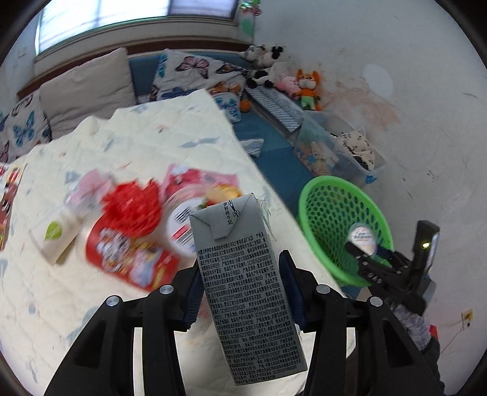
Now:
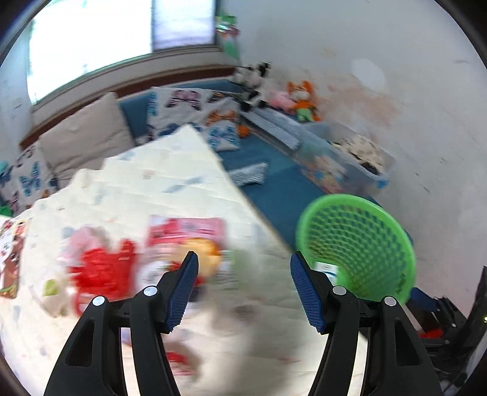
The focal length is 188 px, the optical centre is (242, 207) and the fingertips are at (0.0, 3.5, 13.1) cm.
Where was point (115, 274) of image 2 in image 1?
[149, 208]
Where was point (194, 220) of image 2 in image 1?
[213, 174]
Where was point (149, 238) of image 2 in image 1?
[169, 184]
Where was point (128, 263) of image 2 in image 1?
[156, 201]
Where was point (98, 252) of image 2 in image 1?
[131, 185]
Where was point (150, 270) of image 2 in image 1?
[175, 212]
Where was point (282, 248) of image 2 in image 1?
[285, 210]
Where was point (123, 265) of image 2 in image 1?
[153, 201]
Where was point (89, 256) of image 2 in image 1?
[119, 189]
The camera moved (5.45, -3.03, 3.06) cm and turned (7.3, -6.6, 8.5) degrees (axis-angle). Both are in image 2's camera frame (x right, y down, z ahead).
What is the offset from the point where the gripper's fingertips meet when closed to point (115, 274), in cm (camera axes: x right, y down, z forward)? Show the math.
In image 1: (149, 208)
Lens distortion: too large to triangulate
Depth ~ 14.3 cm
Right of the camera ~ -12.4 cm
Down from the camera ~ 6.5 cm
Offset = (right, down, depth) - fingertips = (-12.4, 6.5, 14.3) - (0.0, 3.5, 13.1) = (-12.4, 3.0, 1.2) cm
Between the fingers? no
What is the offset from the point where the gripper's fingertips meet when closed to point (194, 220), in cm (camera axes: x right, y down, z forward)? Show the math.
In image 1: (213, 174)
Lens distortion: small
Without the rotation = (213, 174) rotated by (-7.3, 6.6, -8.5) degrees = (232, 201)
Disparity in x = 232 - 194 = 38 px
Pixels from centre = 232 - 242 = -10 px
Depth = (focal length * move right - pixels from centre * move ahead) / disparity = (188 * 5.45 - (-10) * 3.06) / 38 = (1024.6 - (-30.6)) / 38 = 1055.2 / 38 = 27.8 cm
Right of the camera ~ -7.4 cm
Down from the camera ~ 2.0 cm
Offset = (right, down, depth) - fingertips = (-7.4, 2.0, 27.8) - (0.0, 3.5, 13.1) = (-7.4, -1.5, 14.7) cm
Between the fingers? no
